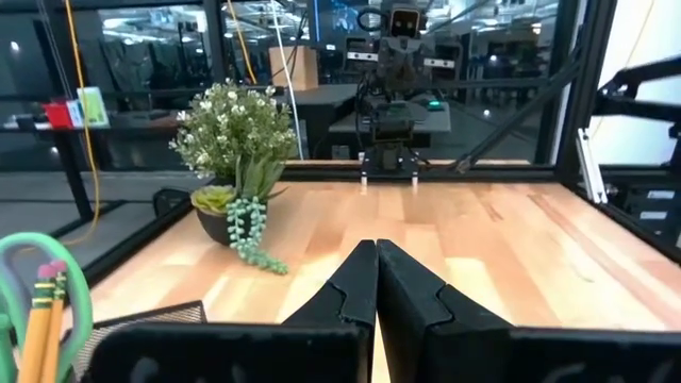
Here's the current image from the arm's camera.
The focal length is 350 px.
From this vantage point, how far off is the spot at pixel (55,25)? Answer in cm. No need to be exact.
319
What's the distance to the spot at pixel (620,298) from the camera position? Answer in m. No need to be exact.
0.37
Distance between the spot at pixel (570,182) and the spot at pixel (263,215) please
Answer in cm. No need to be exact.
62
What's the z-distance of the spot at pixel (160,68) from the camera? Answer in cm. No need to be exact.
329
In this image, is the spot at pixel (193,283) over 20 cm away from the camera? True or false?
true
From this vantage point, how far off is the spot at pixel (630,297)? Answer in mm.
369
